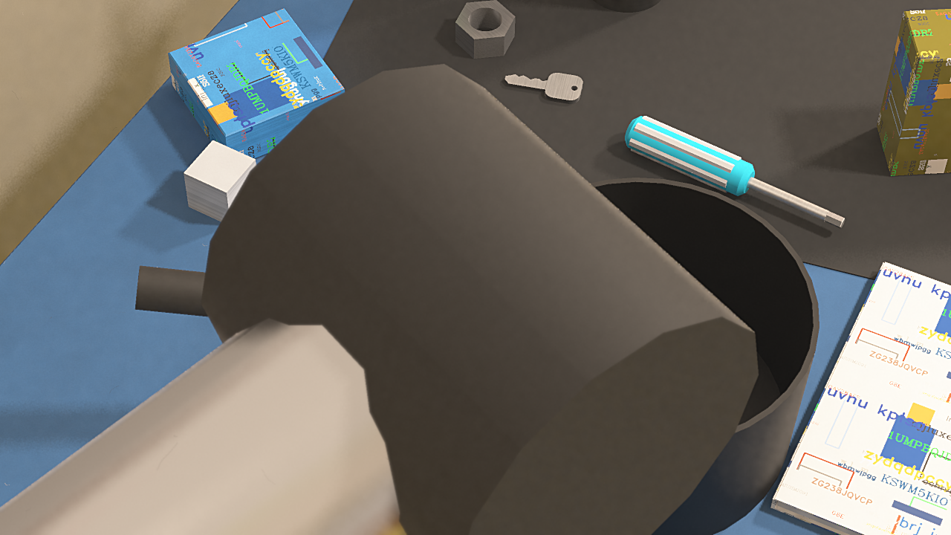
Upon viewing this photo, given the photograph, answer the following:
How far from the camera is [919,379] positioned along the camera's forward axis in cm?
110.7

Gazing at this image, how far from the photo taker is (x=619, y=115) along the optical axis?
123.9 centimetres

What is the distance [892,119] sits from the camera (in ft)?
3.932

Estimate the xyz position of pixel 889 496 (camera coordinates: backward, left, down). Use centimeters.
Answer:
(-106.0, -21.2, 11.7)

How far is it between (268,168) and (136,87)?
3.269 feet

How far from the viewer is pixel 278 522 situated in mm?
545

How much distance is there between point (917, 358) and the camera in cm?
111.6

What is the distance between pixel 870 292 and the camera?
1.145 meters

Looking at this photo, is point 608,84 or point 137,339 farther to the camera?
point 608,84

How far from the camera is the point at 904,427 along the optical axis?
1.087 meters

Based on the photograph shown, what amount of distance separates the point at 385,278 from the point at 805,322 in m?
0.531

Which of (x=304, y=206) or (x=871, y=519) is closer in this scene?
(x=304, y=206)

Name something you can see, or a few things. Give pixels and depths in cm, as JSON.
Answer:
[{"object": "box", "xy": [252, 82], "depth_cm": 121.2}, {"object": "key", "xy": [551, 87], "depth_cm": 124.8}]

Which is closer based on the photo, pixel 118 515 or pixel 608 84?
pixel 118 515

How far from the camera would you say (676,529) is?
1038 millimetres

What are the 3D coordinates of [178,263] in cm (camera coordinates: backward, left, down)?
(-116.5, 16.7, -0.2)

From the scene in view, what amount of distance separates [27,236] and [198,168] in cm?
10.5

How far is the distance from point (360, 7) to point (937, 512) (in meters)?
0.484
